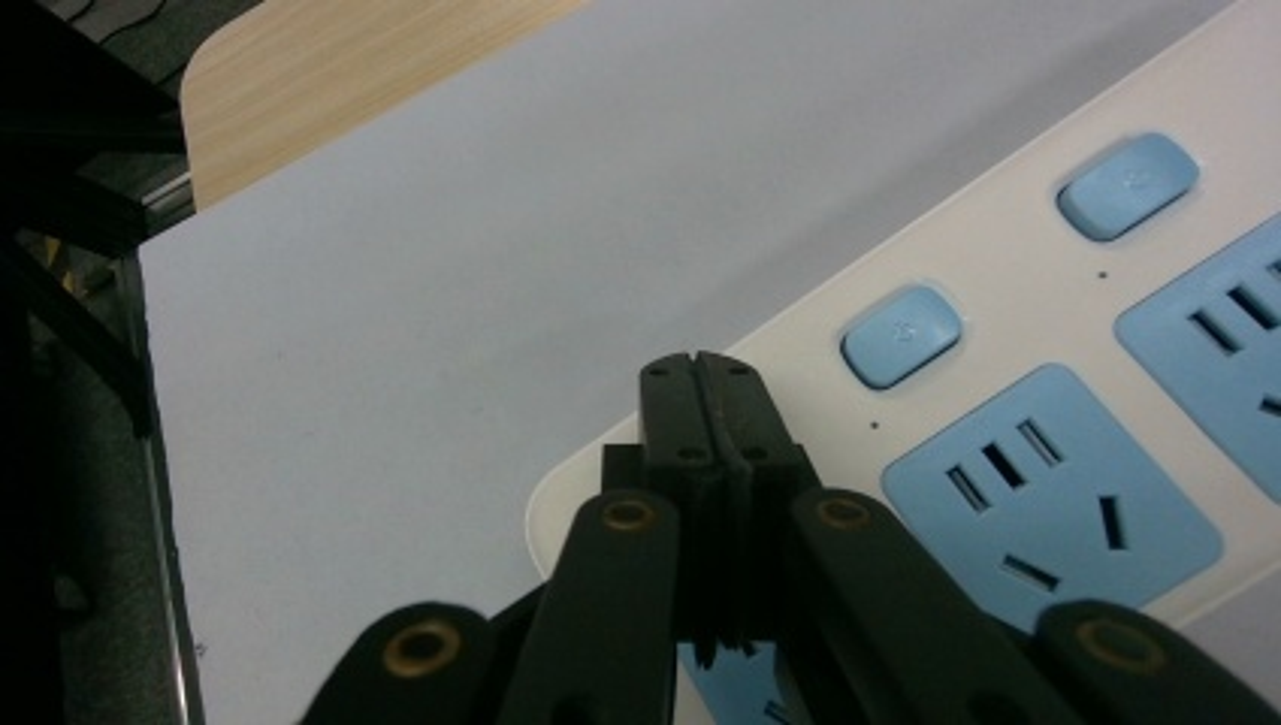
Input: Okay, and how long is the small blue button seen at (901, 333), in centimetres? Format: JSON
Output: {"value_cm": 1.8}
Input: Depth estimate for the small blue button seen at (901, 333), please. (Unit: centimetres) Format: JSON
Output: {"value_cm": 10.7}
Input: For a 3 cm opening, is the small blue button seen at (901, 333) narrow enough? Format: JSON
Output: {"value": true}
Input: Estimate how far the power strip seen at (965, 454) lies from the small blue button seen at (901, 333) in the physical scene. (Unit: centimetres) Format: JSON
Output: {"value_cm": 2.1}
